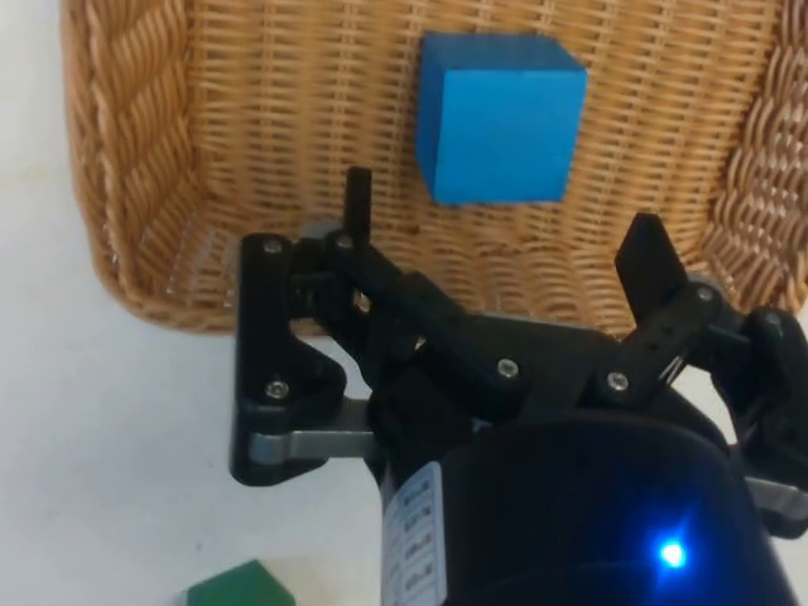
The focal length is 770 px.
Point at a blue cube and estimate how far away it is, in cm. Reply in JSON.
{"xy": [500, 97], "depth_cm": 26.3}
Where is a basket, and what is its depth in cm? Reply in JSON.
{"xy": [222, 114], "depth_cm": 30.7}
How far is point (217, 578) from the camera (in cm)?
48.1
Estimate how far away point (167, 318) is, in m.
0.305
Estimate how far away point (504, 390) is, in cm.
13.4
